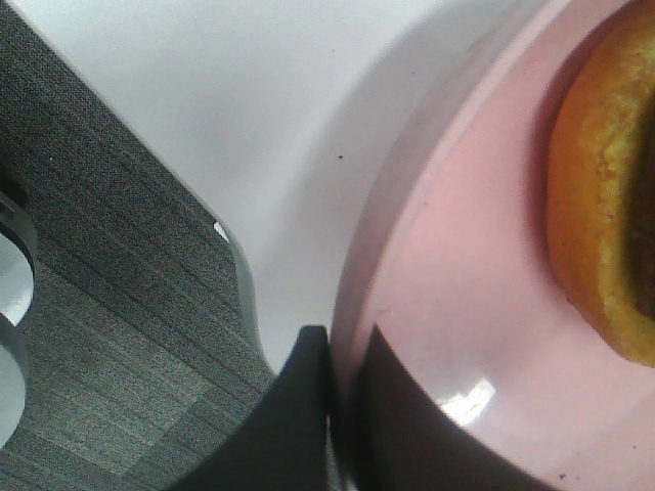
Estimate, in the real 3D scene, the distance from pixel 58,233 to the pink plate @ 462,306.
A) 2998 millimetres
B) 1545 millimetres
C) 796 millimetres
C
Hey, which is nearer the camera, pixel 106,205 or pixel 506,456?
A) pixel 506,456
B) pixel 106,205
A
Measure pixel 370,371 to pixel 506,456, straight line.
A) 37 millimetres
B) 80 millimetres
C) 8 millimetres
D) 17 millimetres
B
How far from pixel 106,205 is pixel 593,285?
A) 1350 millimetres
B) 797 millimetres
B
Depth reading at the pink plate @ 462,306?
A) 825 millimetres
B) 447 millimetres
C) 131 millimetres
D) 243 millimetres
C
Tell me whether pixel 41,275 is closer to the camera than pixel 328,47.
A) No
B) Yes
A
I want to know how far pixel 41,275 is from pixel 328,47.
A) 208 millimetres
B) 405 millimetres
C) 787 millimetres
C
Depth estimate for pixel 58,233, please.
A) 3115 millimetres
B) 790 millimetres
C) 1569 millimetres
B
